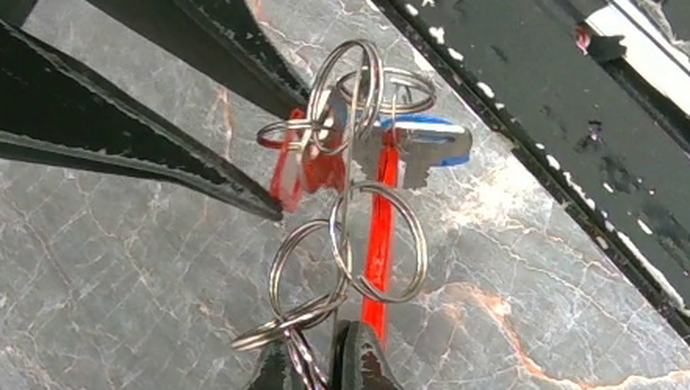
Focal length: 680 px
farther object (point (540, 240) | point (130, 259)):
point (130, 259)
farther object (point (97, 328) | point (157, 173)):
point (97, 328)
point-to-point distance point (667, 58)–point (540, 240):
8.4 cm
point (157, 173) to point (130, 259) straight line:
17.7 cm
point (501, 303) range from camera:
25.9 cm
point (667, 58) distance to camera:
26.4 cm
